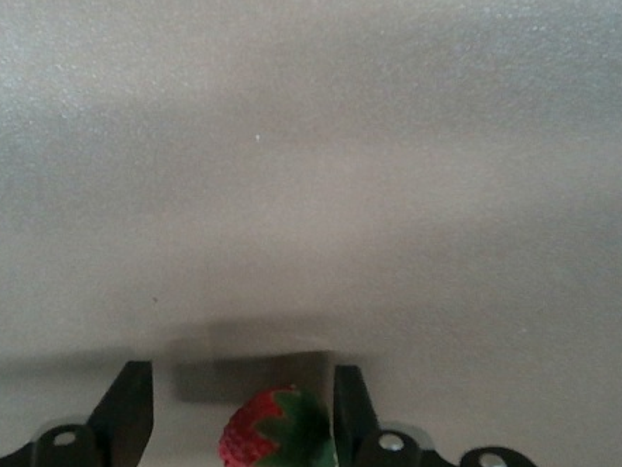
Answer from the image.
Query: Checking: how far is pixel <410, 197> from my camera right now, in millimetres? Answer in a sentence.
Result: Along the camera's viewing axis, pixel <410, 197> is 151 millimetres out.
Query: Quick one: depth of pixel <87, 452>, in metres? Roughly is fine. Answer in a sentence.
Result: The depth of pixel <87, 452> is 0.11 metres.
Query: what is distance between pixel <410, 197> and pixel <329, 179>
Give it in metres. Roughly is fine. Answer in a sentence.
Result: The distance from pixel <410, 197> to pixel <329, 179> is 0.02 metres.
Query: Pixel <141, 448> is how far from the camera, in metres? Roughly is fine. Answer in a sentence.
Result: Pixel <141, 448> appears at a camera distance of 0.15 metres.
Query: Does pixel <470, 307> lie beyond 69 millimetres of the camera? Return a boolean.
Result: True
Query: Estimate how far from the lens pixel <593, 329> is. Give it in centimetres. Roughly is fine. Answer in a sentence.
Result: The camera sees pixel <593, 329> at a depth of 16 centimetres.
